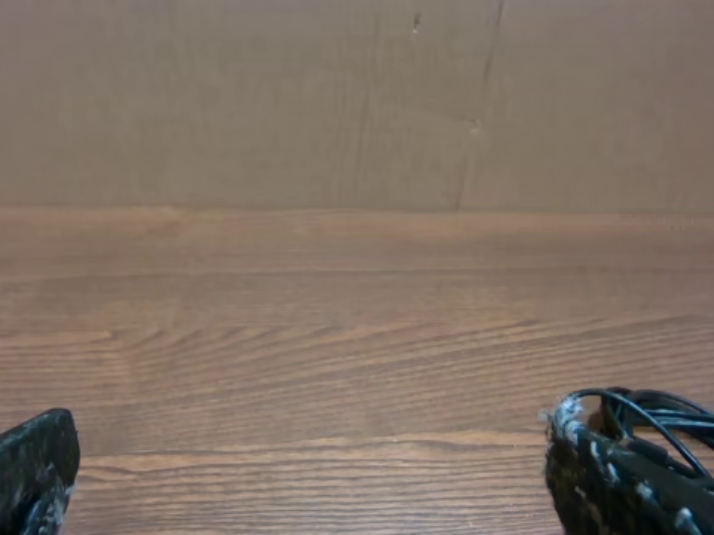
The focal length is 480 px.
How far are the brown cardboard wall at column 319, row 104 and the spot at pixel column 55, row 190 from each other (centimeters)? Tell me briefly. -> Around 32.9 cm.
The spot at pixel column 534, row 222 is how far from the spot at pixel column 322, row 182 (centimeters)? Tell me briefly. -> About 28.8 cm, straight-line.
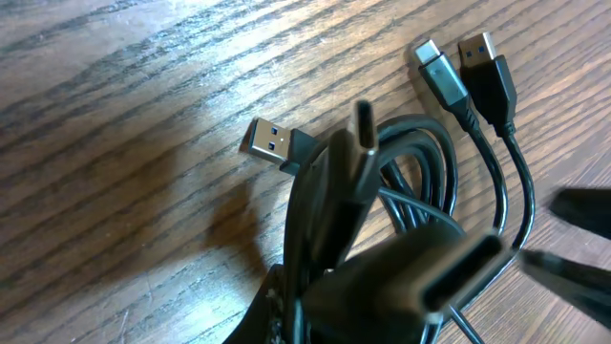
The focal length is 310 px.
How far are the black plug at column 487, row 62 and the grey-tipped plug at column 441, row 70 from each other (centimeters)? Tell me briefly. -> Around 2.2 cm.
The silver plug at column 265, row 143 is how far from the spot at pixel column 156, row 302 (centimeters)? Tell me briefly. -> About 6.3 cm, straight-line.
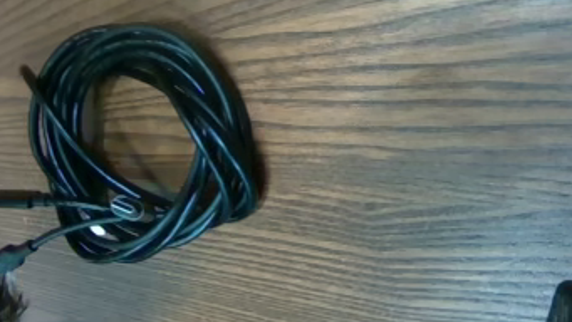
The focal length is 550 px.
How far are the spot at pixel column 546, row 86 and the spot at pixel column 400, row 254 from each other (centimeters)? Tell me briefly. -> Around 8.2 cm.
The spot at pixel column 208, row 255 is how far from the spot at pixel column 91, row 304 (centimeters)? Tell me briefly. -> About 12.5 cm, straight-line.
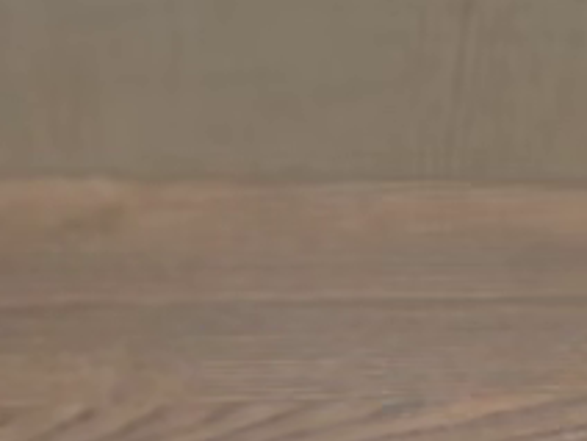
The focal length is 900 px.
How far are the spot at pixel column 89, row 1 and the spot at pixel column 48, row 173 from each other (centimeters)? Tell me briefly. -> Around 11.7 cm.
The spot at pixel column 4, row 378 is how far from the spot at pixel column 336, row 212 (centimeters)? Tell me briefly. -> About 24.3 cm, straight-line.
